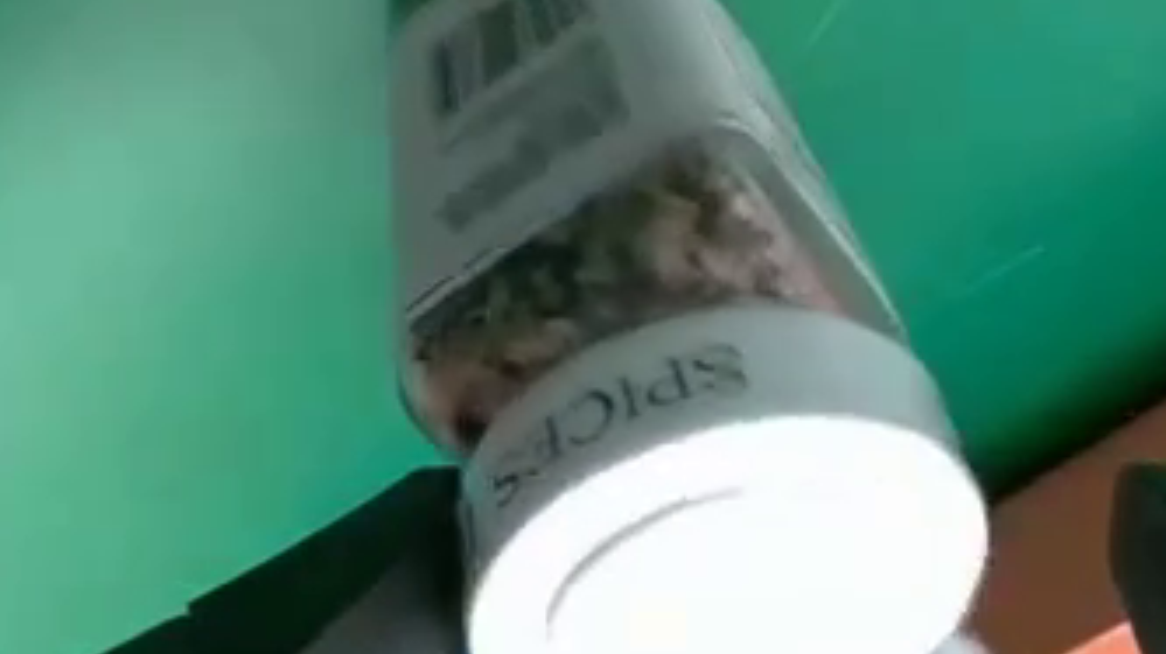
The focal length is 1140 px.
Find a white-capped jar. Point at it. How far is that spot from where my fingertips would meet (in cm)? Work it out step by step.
Where the fingertips would meet: pixel (811, 518), depth ≈ 10.9 cm
White-capped jar: pixel (667, 382), depth ≈ 8.9 cm
Ahead = object depth - fingertip depth = 8.9 - 10.9 = -2.0 cm
Right of the fingertips ≈ -1.3 cm
Down from the fingertips ≈ -1.4 cm
Total distance = √(ahead² + right² + down²) = √((-2.0)² + (-1.3)² + (-1.4)²) = 2.8 cm
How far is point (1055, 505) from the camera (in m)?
0.26
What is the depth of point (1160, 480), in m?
0.10
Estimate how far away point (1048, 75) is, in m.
0.21
